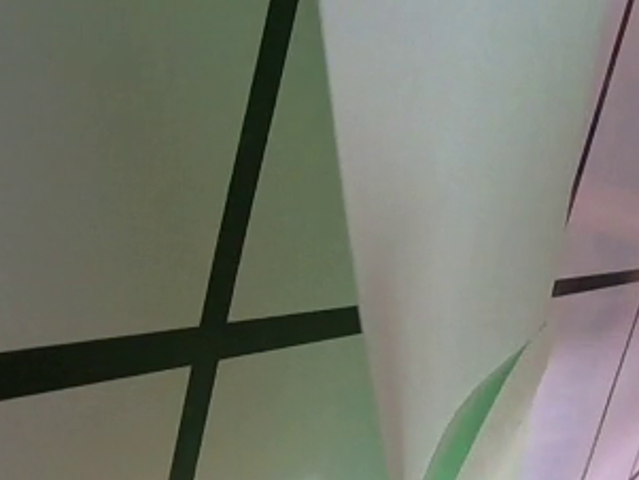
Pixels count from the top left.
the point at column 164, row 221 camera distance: 2.9 in
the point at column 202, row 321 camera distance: 3.2 in
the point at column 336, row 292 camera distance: 4.0 in
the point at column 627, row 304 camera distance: 9.3 in
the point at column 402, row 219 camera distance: 4.2 in
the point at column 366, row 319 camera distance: 4.2 in
